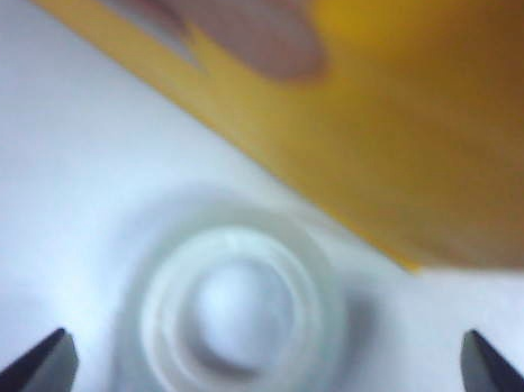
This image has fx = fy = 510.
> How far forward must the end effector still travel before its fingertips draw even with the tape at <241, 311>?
2.1 centimetres
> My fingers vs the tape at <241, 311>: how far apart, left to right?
0.9 centimetres to the left
